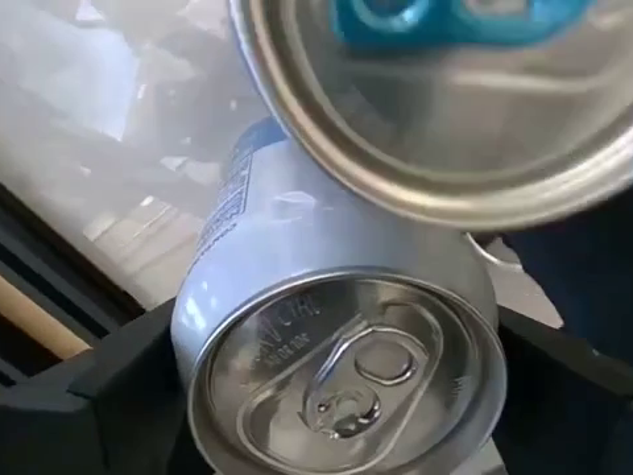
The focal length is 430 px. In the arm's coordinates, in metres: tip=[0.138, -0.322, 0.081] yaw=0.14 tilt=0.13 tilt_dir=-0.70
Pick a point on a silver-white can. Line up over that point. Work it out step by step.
Silver-white can: pixel (339, 346)
Where the gripper would land: (334, 315)
Error right in the image: about -0.006 m
Error up in the image: about 0.020 m (measured in the arm's xy plane; from this camera angle, the point appears below the landing spot)
Image right, in the arm's axes = (cos(yaw), sin(yaw)) = (cos(0.14), sin(0.14)) = (0.990, 0.140)
Image up, in the arm's axes = (-sin(yaw), cos(yaw)) = (-0.140, 0.990)
Move = error right * image right + error up * image up = -0.006 * (0.990, 0.140) + 0.020 * (-0.140, 0.990) = (-0.009, 0.019) m
Target = tip + move = (0.138, -0.322) + (-0.009, 0.019) = (0.129, -0.303) m
Distance to move = sqrt((-0.009)^2 + 0.019^2) = 0.021 m
Lined up before the move (within 0.02 m)? 0.021 >= 0.02, so no
